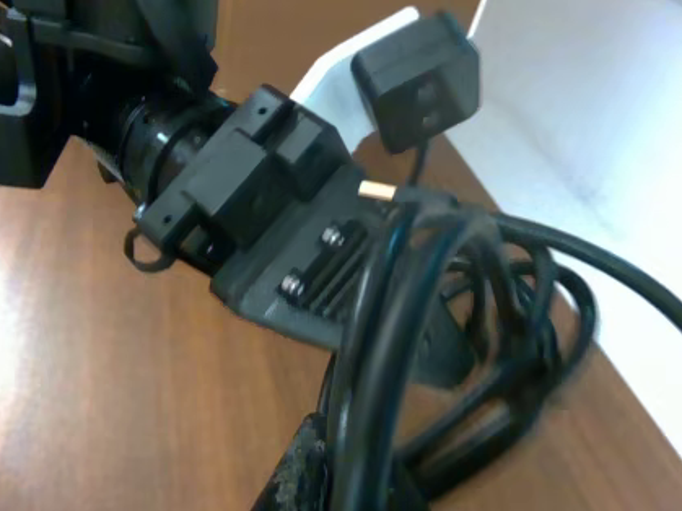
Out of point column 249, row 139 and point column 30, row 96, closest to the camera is point column 249, row 139.
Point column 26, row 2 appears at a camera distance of 190 mm.
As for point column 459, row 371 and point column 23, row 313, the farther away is point column 23, row 313.
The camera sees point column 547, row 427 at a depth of 558 mm.
